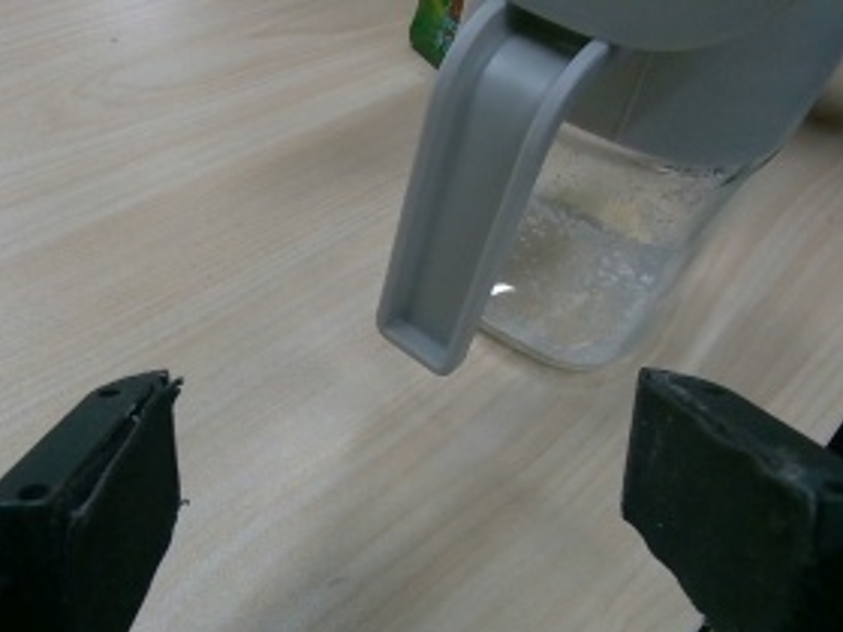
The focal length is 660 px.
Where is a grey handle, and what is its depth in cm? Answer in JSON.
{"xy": [510, 79], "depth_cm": 11.0}
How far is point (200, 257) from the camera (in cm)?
19.3
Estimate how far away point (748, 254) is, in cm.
22.2
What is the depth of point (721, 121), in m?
0.119
